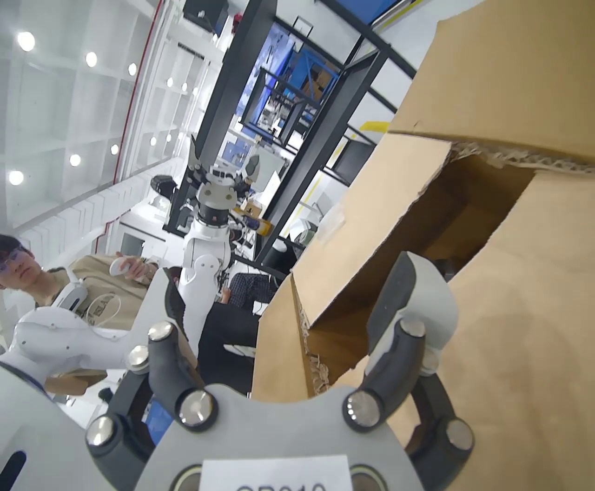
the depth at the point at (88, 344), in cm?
Close to 43.7 centimeters.
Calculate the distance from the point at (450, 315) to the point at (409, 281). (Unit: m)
My estimate is 0.017 meters.
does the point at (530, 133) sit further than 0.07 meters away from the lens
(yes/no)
yes
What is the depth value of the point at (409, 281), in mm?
The camera is 83 millimeters from the point at (409, 281).
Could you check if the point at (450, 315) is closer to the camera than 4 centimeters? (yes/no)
no
